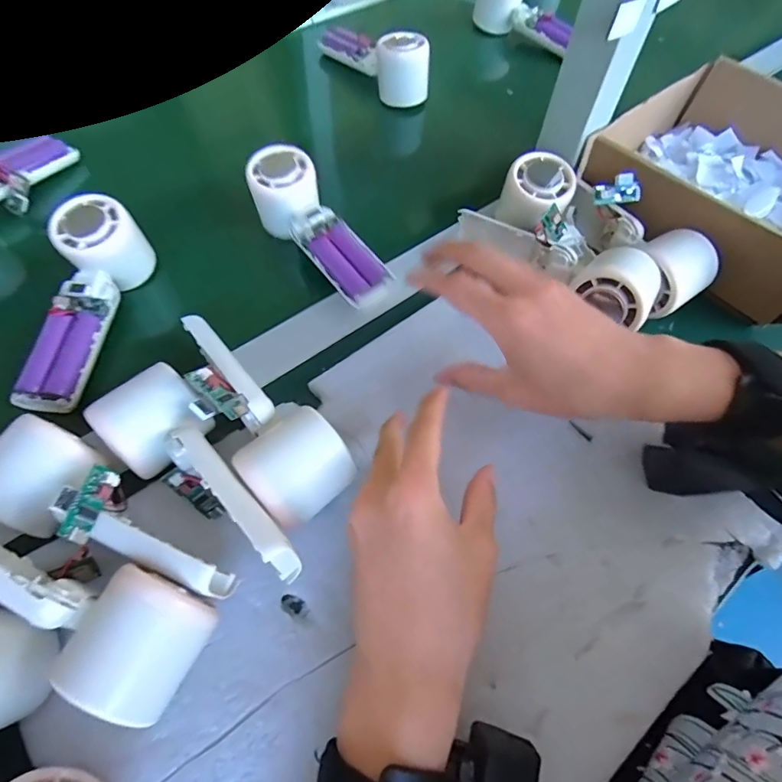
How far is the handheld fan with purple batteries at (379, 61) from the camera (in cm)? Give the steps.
Edge pixels: (320, 51), (430, 51)
Physical size ≈ 12.6 cm
Apparent size = 430 - 320 = 110 px
Focal length ≈ 470 px
Depth = focal length · physical size / apparent size = 470 · 12.6 / 110 = 53.8 cm
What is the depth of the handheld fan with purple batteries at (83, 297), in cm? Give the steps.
Edge pixels: (110, 196), (63, 413)
Physical size ≈ 16.4 cm
Apparent size = √((110 - 63)² + (413 - 196)²) = 222 px
Depth = focal length · physical size / apparent size = 470 · 16.4 / 222 = 34.7 cm
